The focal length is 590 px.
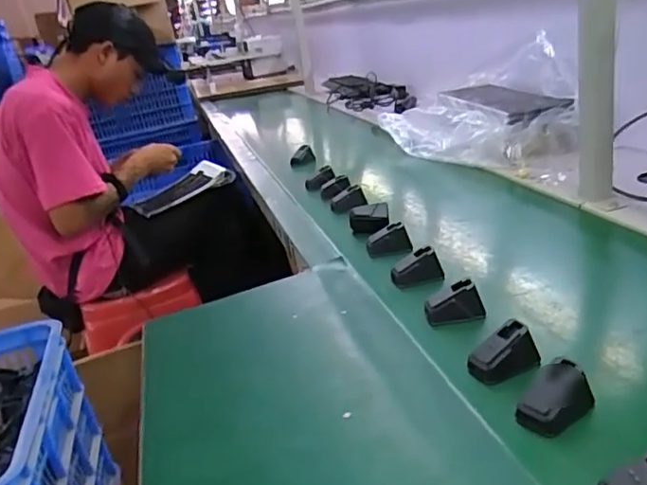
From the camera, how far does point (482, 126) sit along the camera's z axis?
1232mm

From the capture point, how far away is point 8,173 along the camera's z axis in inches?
56.34

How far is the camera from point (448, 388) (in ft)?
1.815

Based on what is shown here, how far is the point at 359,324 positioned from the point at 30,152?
1.009m

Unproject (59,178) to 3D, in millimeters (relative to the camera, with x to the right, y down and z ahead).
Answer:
(-591, -141, 1381)

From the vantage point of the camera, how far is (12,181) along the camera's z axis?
143.8cm

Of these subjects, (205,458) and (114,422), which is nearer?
(205,458)

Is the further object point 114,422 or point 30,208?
point 30,208

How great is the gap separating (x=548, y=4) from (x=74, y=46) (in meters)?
1.156

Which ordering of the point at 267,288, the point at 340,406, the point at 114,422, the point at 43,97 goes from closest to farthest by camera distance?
the point at 340,406, the point at 267,288, the point at 114,422, the point at 43,97

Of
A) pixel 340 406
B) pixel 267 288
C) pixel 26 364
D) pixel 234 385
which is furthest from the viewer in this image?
pixel 26 364

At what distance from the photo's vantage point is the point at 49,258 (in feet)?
5.012

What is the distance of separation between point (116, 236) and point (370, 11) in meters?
1.554

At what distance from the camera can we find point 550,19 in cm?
140.7

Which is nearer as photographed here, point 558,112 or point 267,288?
point 267,288

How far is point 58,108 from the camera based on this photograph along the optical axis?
1.385 m

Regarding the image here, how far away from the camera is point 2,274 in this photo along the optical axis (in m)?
2.456

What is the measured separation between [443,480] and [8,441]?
601 mm

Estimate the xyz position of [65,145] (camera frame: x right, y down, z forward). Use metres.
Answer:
(-0.580, -0.217, 1.391)

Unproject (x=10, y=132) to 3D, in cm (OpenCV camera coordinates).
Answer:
(-70.3, -24.6, 140.0)

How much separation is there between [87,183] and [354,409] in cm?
106.2

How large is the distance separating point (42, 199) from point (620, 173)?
48.84 inches

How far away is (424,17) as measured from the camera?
2.011 m
